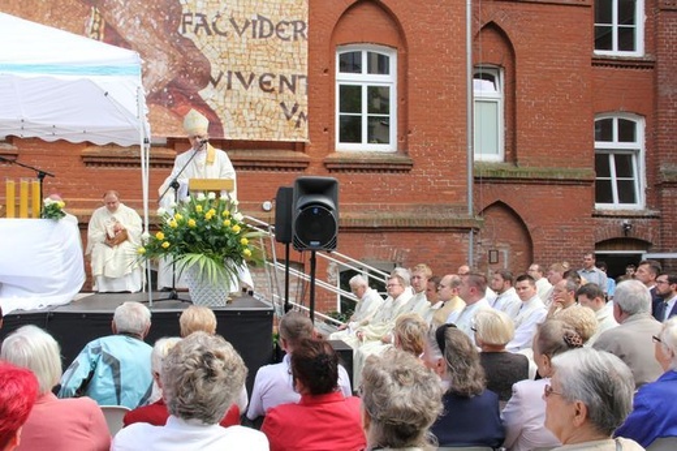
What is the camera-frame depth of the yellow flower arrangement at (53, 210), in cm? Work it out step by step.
Opposite edges: (41, 213), (66, 213)
True size parallel to the image plane ≈ 25.6 cm
Apparent size = 66 - 41 = 25 px
Focal length ≈ 870 px
Depth = focal length * true size / apparent size = 870 * 25.6 / 25 = 890.9 cm
